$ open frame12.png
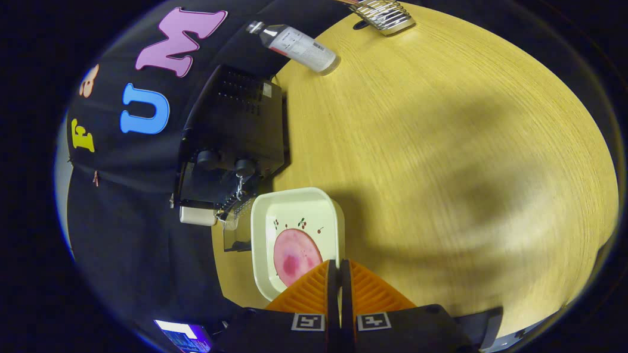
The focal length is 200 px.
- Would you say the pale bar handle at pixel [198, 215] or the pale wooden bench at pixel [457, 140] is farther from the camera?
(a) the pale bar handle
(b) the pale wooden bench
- (a) the pale bar handle
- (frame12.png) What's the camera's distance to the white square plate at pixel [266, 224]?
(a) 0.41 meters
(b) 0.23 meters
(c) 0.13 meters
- (b) 0.23 meters
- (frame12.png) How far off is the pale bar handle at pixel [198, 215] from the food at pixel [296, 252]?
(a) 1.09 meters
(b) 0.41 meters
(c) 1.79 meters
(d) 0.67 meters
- (d) 0.67 meters
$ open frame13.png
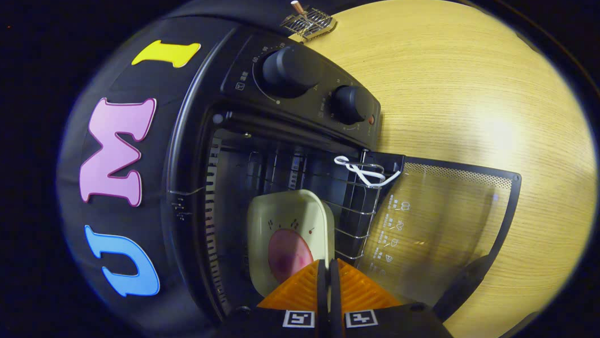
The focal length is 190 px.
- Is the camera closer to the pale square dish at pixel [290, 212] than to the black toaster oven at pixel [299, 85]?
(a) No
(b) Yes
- (a) No
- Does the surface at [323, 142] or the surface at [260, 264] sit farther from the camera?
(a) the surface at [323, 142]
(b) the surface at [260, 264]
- (b) the surface at [260, 264]
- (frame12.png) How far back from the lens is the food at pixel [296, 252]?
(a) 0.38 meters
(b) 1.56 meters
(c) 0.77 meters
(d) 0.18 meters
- (d) 0.18 meters
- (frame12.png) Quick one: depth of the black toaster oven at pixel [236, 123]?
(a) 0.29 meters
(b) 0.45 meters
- (a) 0.29 meters
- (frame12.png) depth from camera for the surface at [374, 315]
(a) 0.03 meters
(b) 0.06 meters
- (b) 0.06 meters
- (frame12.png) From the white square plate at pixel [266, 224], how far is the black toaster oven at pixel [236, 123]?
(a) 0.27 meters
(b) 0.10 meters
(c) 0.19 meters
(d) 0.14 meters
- (c) 0.19 meters
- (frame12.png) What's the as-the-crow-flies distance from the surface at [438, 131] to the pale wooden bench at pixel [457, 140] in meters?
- 0.02 meters
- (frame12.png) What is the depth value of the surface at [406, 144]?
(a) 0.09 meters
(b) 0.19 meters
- (b) 0.19 meters
